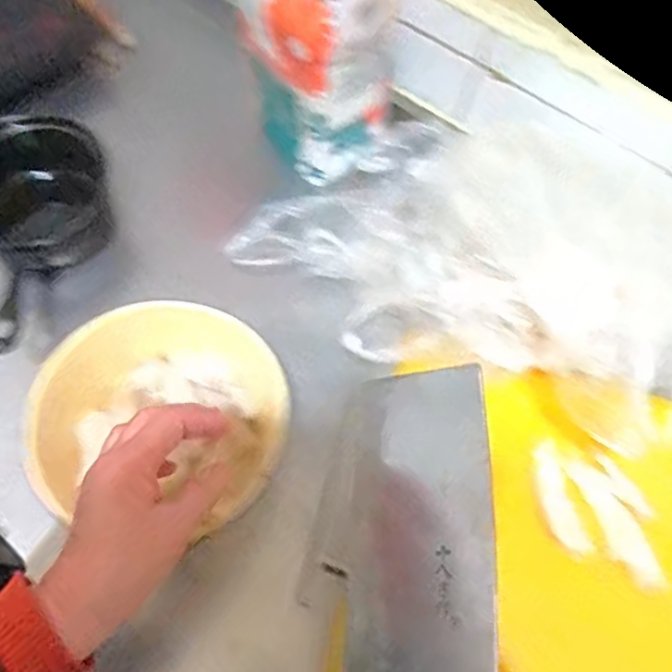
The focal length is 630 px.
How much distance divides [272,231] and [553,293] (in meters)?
0.251

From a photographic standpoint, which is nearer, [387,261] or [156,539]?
[156,539]

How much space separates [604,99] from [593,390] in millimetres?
267

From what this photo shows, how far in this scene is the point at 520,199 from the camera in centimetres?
50.6

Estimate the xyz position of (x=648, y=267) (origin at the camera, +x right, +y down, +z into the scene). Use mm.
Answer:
(258, -58, 544)

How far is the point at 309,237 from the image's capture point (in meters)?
0.549

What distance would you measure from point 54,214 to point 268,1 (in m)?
0.346

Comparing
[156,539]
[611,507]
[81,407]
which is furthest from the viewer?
[611,507]

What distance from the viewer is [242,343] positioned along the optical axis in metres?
0.515

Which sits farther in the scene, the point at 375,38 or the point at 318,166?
the point at 318,166

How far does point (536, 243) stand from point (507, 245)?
0.022 m

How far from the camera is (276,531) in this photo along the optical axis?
676 mm

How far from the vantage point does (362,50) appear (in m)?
0.518

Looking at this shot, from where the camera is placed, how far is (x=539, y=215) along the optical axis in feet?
1.672

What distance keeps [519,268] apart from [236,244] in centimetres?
25.1

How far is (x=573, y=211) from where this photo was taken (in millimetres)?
523

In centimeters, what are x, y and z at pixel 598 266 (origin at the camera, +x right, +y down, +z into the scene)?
(21.1, -5.7, 52.5)

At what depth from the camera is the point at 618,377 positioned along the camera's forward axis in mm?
472

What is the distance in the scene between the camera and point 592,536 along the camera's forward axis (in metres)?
0.516

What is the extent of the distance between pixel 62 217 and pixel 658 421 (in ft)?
2.027

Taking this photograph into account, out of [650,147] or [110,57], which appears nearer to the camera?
[650,147]

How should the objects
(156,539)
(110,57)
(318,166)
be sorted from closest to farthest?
(156,539) < (318,166) < (110,57)

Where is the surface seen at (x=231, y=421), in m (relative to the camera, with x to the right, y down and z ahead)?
(-0.087, 0.070, 0.516)
